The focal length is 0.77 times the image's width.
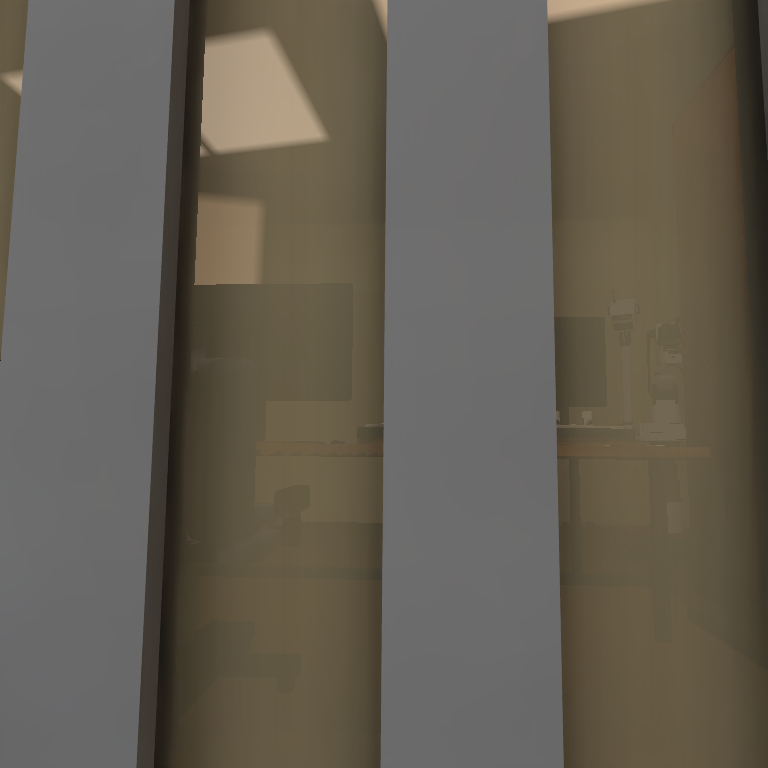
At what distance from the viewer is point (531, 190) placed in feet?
0.663

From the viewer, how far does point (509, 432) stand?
0.194m

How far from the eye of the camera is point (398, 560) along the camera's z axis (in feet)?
0.630

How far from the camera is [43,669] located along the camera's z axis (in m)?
0.196

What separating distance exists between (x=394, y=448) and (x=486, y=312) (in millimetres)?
54

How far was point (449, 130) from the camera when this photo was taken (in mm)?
206

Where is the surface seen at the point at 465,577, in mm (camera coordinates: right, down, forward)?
(26, 62, 190)

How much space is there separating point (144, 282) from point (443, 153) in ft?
0.370

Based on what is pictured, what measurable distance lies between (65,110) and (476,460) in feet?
0.633

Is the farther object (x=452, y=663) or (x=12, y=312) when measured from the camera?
(x=12, y=312)

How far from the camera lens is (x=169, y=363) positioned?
0.705 ft

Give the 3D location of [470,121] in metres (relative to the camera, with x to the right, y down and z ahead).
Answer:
(0.030, -0.091, 0.206)

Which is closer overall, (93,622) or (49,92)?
(93,622)

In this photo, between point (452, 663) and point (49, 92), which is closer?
point (452, 663)

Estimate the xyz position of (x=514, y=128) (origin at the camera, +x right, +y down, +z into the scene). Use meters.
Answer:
(0.045, -0.088, 0.205)

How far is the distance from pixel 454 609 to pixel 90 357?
14.9 cm

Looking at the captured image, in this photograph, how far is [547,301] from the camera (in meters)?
0.198

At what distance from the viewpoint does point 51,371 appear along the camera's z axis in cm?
20.7

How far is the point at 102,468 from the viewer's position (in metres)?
0.202

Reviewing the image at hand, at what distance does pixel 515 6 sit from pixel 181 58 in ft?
0.406

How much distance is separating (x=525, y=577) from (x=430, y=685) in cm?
4.5
